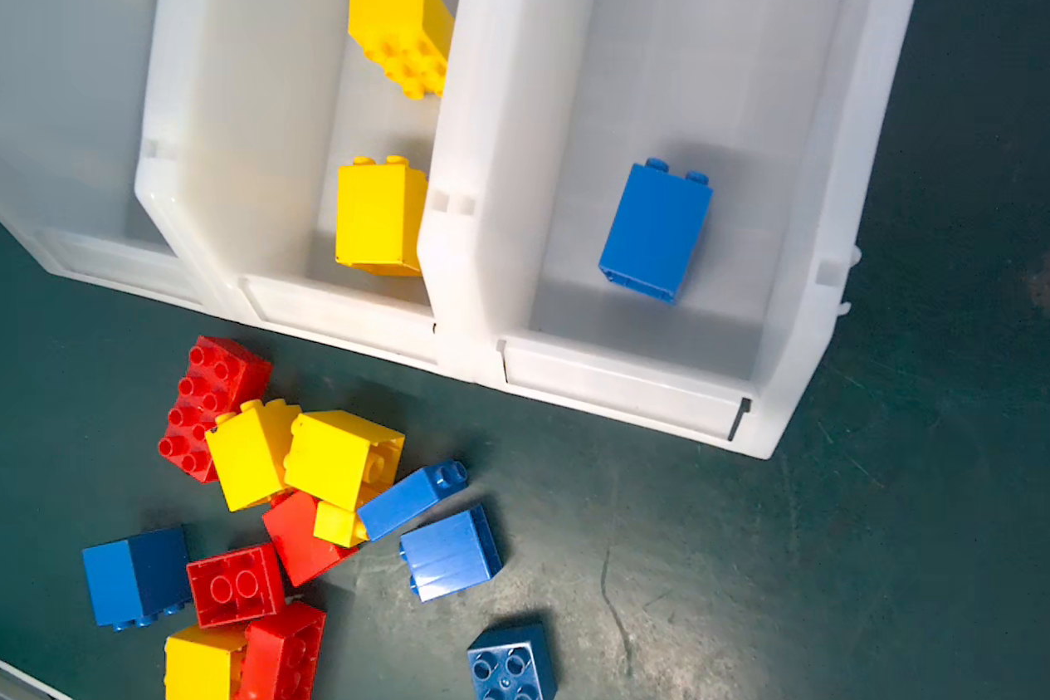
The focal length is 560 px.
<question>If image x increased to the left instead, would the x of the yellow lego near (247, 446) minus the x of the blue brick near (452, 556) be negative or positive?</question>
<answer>Positive</answer>
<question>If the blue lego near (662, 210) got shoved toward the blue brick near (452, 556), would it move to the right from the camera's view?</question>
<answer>No</answer>
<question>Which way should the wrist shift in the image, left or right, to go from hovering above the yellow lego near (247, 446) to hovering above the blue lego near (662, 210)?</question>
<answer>Right</answer>
